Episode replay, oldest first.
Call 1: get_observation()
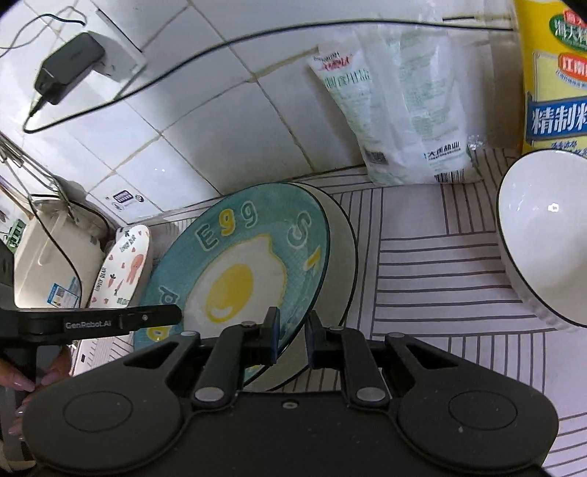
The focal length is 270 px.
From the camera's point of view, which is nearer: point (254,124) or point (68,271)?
point (254,124)
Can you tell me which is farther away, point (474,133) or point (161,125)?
point (161,125)
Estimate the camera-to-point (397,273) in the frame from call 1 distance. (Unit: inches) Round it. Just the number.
8
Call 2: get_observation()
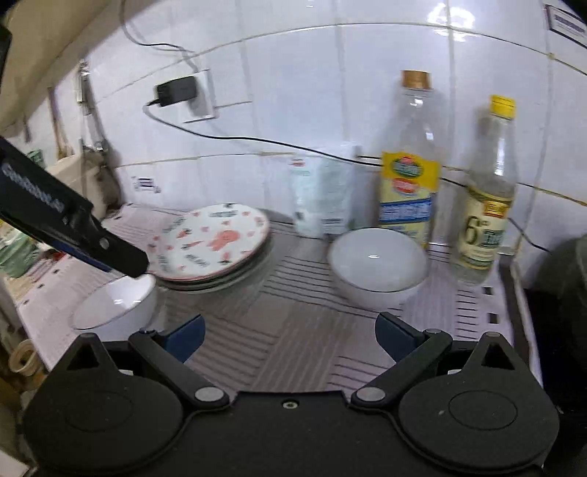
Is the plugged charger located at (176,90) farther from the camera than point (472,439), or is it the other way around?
plugged charger located at (176,90)
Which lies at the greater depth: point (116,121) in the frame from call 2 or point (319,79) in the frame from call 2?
point (116,121) in the frame from call 2
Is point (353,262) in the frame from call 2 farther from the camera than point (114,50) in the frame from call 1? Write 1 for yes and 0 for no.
1
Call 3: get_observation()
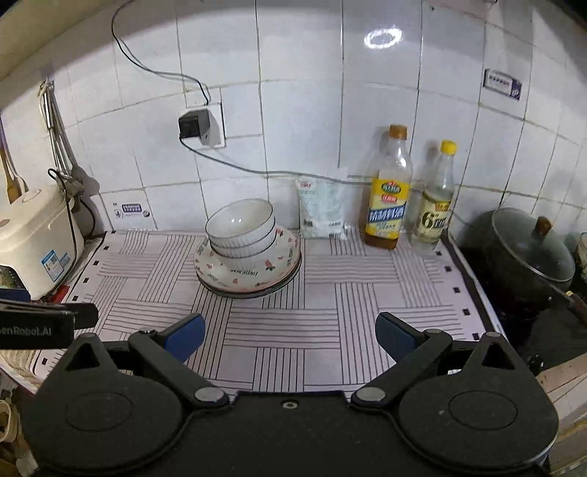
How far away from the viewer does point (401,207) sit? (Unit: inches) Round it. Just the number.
20
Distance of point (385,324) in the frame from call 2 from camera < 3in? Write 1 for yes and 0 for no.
0
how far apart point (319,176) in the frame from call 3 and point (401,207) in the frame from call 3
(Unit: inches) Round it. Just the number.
7
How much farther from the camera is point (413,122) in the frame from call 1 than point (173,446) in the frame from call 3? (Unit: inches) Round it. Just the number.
5
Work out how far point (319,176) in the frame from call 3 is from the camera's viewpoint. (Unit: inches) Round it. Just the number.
21
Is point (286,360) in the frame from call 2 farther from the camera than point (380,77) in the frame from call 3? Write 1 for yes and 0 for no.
0
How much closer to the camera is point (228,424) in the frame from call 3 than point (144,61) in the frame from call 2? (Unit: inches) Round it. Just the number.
14
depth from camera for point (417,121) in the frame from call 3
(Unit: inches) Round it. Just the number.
18
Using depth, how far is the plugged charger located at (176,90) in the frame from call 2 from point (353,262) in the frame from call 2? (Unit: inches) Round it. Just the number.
15
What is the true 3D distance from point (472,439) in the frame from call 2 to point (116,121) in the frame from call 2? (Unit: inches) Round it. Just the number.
31
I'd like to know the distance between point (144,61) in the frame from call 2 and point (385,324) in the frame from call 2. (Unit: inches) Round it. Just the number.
25
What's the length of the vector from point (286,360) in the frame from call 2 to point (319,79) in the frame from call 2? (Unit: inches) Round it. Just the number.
14
